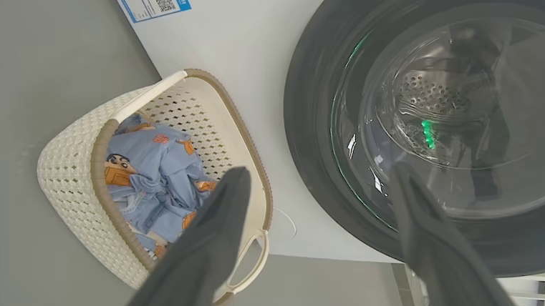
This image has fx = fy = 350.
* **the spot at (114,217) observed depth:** 36cm
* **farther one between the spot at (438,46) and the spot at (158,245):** the spot at (158,245)
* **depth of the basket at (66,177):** 38cm
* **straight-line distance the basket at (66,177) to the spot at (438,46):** 42cm
